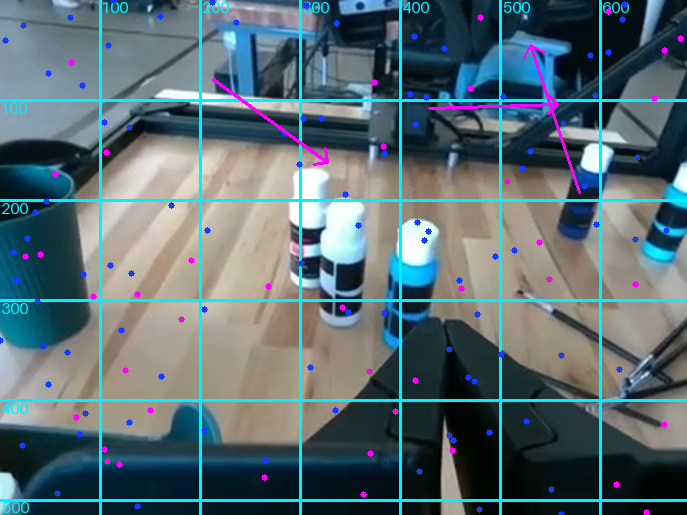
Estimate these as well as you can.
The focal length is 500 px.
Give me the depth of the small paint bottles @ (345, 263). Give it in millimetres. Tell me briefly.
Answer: Maybe 362 mm.
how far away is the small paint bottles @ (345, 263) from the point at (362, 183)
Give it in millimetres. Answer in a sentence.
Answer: They're about 265 mm apart.
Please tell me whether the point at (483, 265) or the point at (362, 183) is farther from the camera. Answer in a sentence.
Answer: The point at (362, 183) is further.
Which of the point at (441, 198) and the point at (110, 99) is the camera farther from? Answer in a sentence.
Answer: I think the point at (110, 99).
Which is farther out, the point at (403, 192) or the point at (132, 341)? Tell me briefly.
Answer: The point at (403, 192).
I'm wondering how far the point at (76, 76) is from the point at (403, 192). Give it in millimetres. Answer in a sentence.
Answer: I'd say 3738 mm.
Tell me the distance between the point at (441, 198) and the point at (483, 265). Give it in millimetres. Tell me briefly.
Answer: ~137 mm
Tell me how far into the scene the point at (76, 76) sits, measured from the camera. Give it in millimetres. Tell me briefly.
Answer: Somewhere near 3618 mm.
